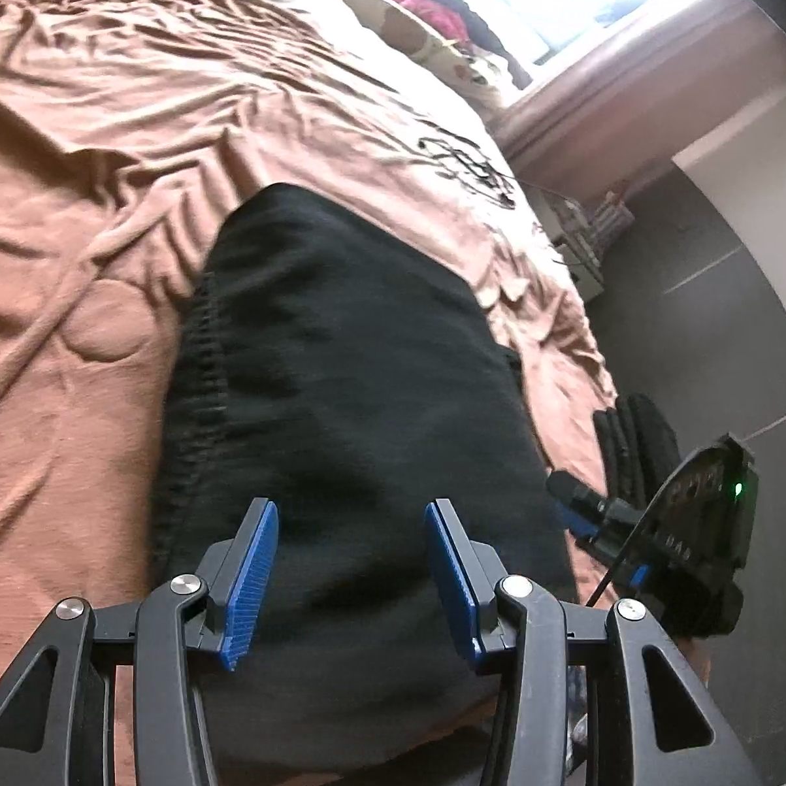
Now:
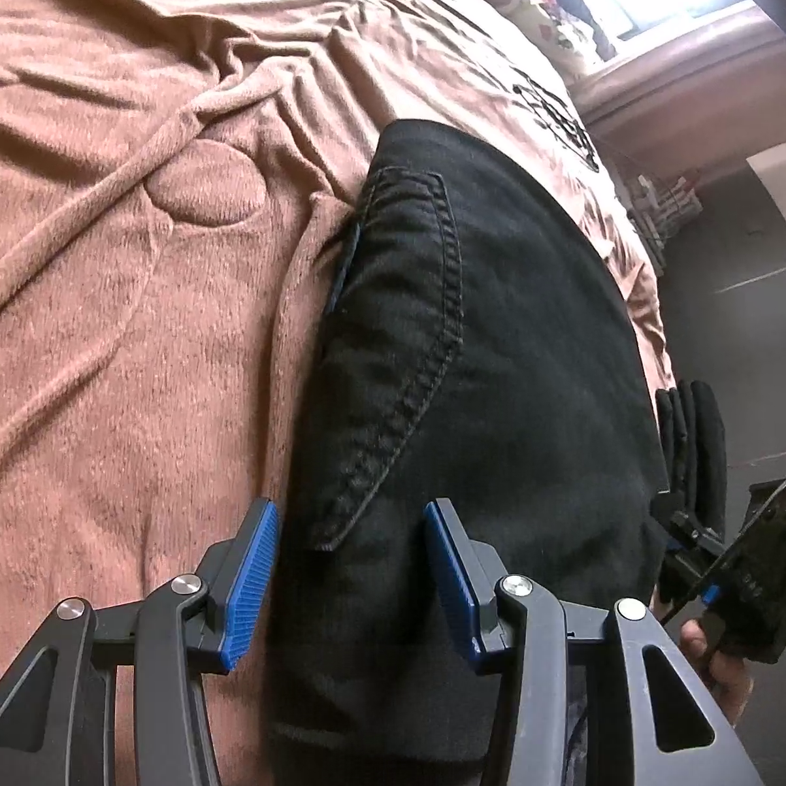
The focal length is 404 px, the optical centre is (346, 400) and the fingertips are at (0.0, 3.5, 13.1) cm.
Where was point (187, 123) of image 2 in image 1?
[84, 270]
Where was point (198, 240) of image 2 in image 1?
[102, 375]
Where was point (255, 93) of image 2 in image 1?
[143, 224]
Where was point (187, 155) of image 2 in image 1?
[88, 298]
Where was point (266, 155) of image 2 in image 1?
[153, 286]
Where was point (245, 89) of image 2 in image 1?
[134, 222]
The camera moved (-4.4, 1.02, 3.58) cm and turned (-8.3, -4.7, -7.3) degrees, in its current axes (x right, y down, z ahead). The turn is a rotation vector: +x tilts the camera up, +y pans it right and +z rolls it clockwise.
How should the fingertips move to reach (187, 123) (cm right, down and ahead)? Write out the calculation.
Match in image 1: (84, 270)
Lens distortion: too large to triangulate
Depth by eye ~ 13.6 cm
Right of the camera ~ -7.0 cm
Down from the camera ~ -12.2 cm
From the fingertips = (right, down, depth) - fingertips = (-7.0, -12.2, 13.6) - (0.0, 3.5, 13.1) = (-7.0, -15.7, 0.5) cm
Between the fingers? no
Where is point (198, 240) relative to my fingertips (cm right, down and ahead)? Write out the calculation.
Match in image 1: (102, 375)
Lens distortion: too large to triangulate
Depth by eye ~ 13.9 cm
Right of the camera ~ -5.7 cm
Down from the camera ~ -6.2 cm
From the fingertips = (right, down, depth) - fingertips = (-5.7, -6.2, 13.9) - (0.0, 3.5, 13.1) = (-5.7, -9.7, 0.8) cm
Between the fingers? no
